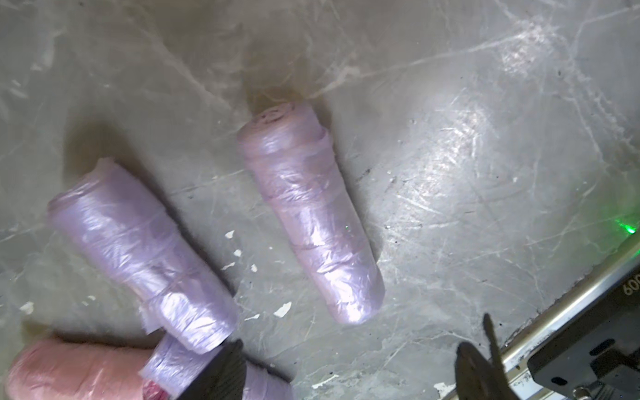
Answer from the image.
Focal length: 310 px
**Question:** The spot at (8, 234) vs the spot at (95, 47): is the first one farther from the camera?
**Answer:** yep

**Question:** The spot at (284, 155) vs the spot at (372, 299): is the first one farther from the camera?
**Answer:** nope

**Question:** The spot at (47, 27) vs the spot at (478, 381): is the first one farther from the camera?
**Answer:** yep

**Question:** Give me the depth of the spot at (264, 20). Roughly is fine. Spell it out.
**Answer:** thirteen centimetres

**Question:** What's the distance between the spot at (264, 20) and the spot at (284, 155)? Roughly is fine. Spell it out.
**Answer:** five centimetres

